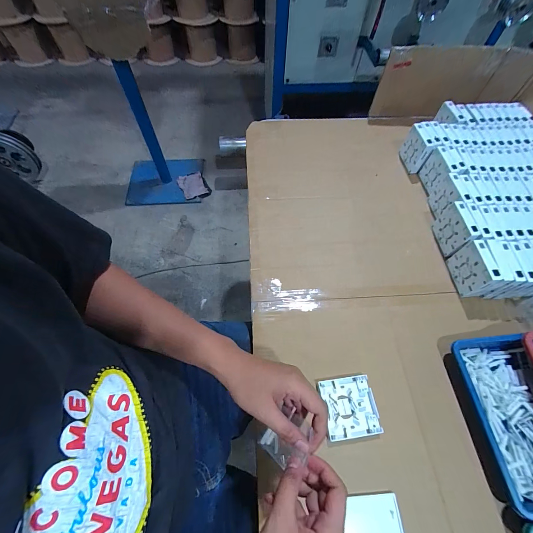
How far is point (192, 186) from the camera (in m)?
1.670
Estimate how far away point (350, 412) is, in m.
0.436
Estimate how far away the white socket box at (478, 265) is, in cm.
53.1
